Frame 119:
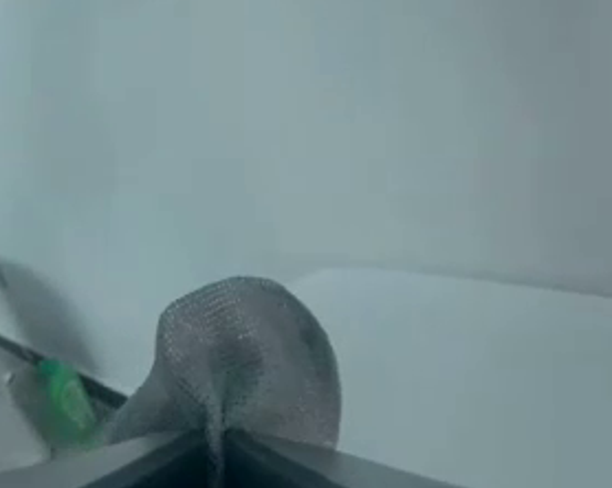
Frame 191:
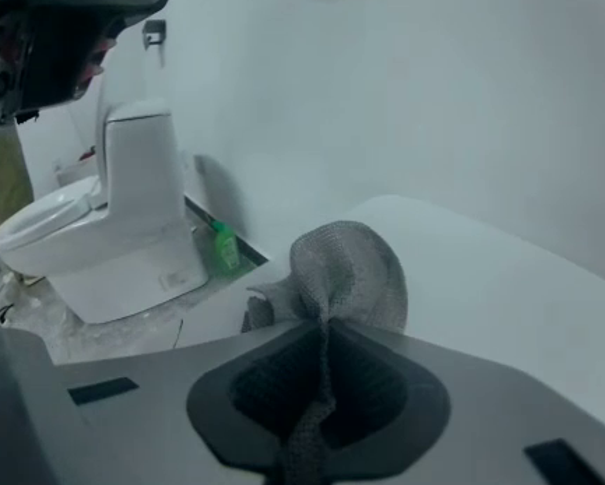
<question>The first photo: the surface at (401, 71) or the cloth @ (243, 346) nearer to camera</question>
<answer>The cloth @ (243, 346)</answer>
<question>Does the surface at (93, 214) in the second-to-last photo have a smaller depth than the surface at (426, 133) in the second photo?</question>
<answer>No</answer>
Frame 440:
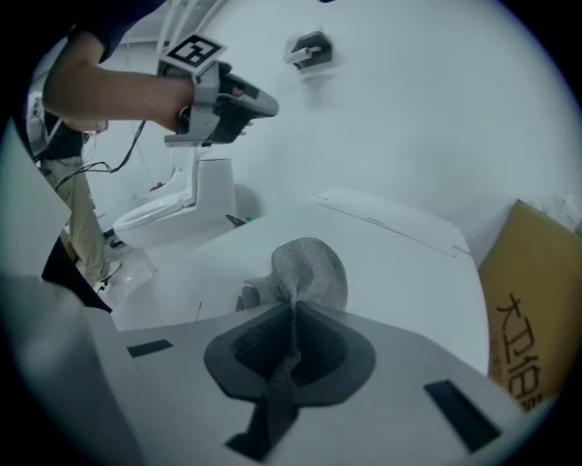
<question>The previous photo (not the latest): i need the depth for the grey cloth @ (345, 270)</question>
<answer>12.0 centimeters</answer>
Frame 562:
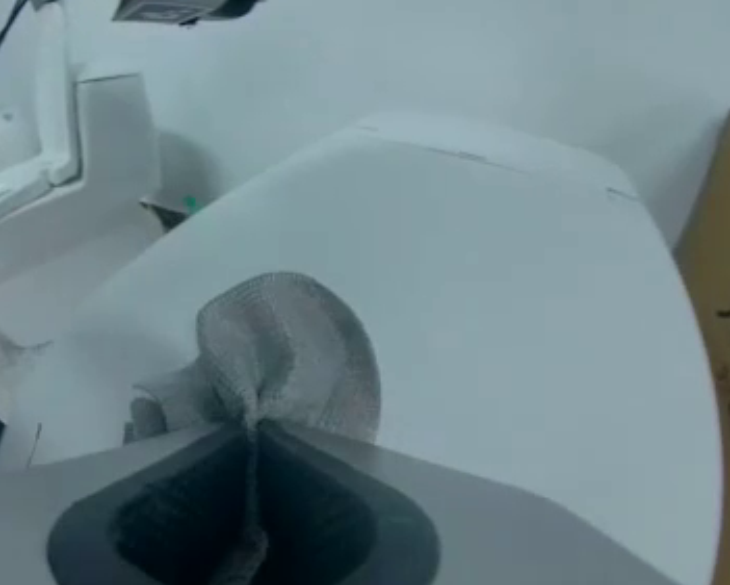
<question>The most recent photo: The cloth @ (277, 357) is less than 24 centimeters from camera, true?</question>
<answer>Yes</answer>
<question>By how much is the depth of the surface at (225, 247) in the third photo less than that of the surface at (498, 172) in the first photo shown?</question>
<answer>8.4 centimeters</answer>
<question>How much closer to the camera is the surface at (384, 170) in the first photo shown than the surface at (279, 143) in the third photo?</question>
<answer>34.9 centimeters</answer>
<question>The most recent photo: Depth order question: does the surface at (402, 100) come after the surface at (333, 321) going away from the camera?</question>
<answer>Yes</answer>
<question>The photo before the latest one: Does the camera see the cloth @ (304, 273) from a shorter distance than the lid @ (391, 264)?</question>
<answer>Yes</answer>
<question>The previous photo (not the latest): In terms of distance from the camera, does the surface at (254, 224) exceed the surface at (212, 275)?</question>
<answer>Yes</answer>
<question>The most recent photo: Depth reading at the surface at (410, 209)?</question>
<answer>28.0 centimeters</answer>
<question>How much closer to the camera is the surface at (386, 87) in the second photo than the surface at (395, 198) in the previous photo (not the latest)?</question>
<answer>16.5 centimeters</answer>
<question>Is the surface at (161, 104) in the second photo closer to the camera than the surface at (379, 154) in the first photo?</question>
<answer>No</answer>
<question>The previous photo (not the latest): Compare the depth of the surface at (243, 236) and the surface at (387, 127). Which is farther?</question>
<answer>The surface at (387, 127)</answer>
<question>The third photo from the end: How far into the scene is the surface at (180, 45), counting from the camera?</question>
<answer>63.4 centimeters</answer>
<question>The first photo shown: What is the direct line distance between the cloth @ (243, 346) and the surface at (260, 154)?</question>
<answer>26.5 centimeters</answer>
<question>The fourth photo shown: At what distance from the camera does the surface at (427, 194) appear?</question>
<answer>30.2 centimeters</answer>
